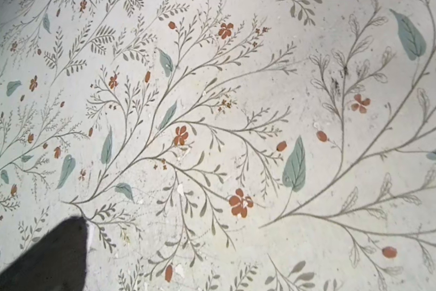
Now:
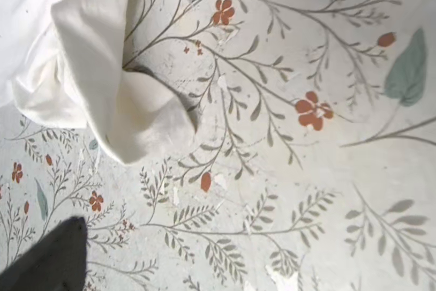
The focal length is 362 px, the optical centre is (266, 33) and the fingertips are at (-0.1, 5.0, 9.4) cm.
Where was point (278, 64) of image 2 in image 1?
[217, 171]
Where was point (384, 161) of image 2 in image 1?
[286, 234]
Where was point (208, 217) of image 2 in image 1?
out of view
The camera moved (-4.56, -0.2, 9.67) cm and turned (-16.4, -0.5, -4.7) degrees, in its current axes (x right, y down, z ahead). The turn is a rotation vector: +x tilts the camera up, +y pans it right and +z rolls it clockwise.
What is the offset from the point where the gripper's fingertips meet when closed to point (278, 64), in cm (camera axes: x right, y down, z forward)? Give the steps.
Same point in image 1: (217, 171)
Lens distortion: small
Corrected for the turn = (217, 171) rotated by (16.4, 0.5, 4.7) degrees = (217, 57)
Shift in x = 217 − 278 = -61 px
Pixels from centre = 217 − 266 = -49 px
Depth = (focal length × move right − pixels from centre × move ahead) ÷ shift = (362 × (-4.56) − (-49) × 9.67) ÷ (-61) = (-1650.72 − (-473.83)) ÷ (-61) = -1176.89 ÷ (-61) = 19.3 cm
Right of the camera = (x − centre x) × depth ÷ focal length = (278 − 266) × 19.3 ÷ 362 = 0.6 cm
Down from the camera = (y − centre y) × depth ÷ focal length = (64 − 33) × 19.3 ÷ 362 = 1.7 cm
Offset = (right, down, depth) − fingertips = (0.6, 1.7, 19.3) − (-0.1, 5.0, 9.4) = (0.7, -3.3, 9.9) cm
Is that point where the fingertips would close? no
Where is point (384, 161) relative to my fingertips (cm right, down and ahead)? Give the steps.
Same point in image 1: (286, 234)
Lens distortion: small
Corrected for the turn = (286, 234) rotated by (16.4, 0.5, 4.7) degrees = (276, 115)
Shift in x = 276 − 384 = -108 px
Pixels from centre = 276 − 266 = 10 px
Depth = (focal length × move right − pixels from centre × move ahead) ÷ shift = (362 × (-4.56) − 10 × 9.67) ÷ (-108) = (-1650.72 − 96.7) ÷ (-108) = -1747.42 ÷ (-108) = 16.2 cm
Right of the camera ≈ 5.3 cm
Down from the camera ≈ 5.4 cm
Offset = (right, down, depth) − fingertips = (5.3, 5.4, 16.2) − (-0.1, 5.0, 9.4) = (5.4, 0.4, 6.8) cm
Is that point where the fingertips would close? no
